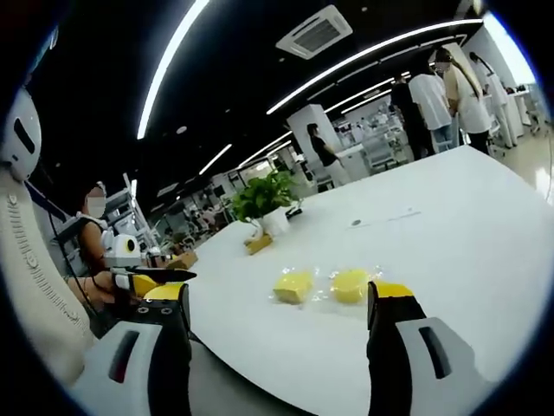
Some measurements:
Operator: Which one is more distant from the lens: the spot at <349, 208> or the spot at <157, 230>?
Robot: spot at <157, 230>
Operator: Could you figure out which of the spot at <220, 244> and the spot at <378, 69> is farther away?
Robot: spot at <378, 69>
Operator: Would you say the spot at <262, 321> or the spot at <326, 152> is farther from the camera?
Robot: spot at <326, 152>
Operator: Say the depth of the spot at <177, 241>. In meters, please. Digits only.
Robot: 5.00
